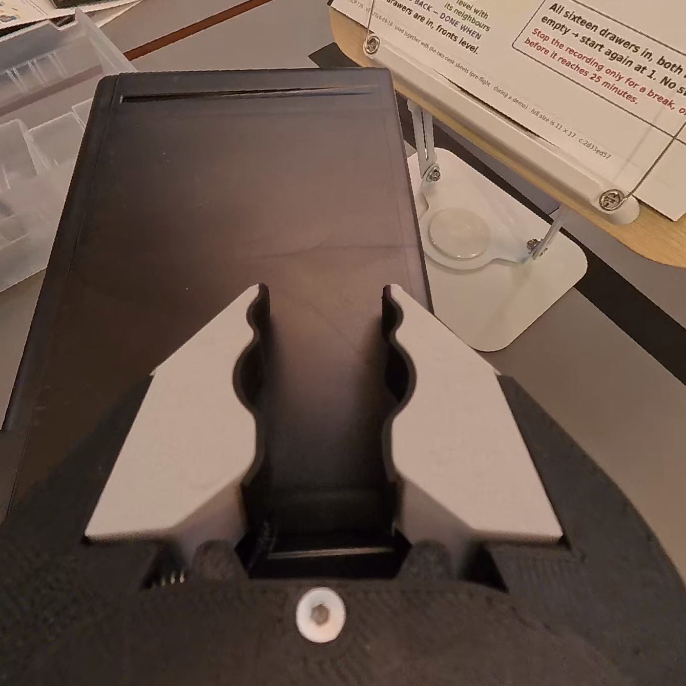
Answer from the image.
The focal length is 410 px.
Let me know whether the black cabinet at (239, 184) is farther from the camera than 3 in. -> Yes.
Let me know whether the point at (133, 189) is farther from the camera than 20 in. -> No.
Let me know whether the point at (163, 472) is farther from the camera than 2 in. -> Yes.
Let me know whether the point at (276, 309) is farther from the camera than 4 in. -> Yes.
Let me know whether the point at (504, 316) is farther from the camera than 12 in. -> Yes.
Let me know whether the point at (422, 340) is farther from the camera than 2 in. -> Yes.
